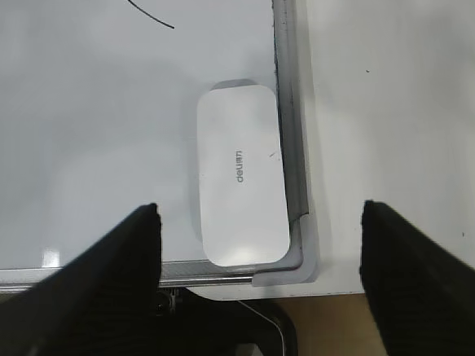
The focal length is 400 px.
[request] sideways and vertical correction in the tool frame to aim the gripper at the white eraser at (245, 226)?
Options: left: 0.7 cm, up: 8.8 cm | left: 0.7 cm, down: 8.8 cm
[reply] left: 0.7 cm, down: 8.8 cm
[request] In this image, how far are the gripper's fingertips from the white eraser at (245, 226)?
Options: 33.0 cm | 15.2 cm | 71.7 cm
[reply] 15.2 cm
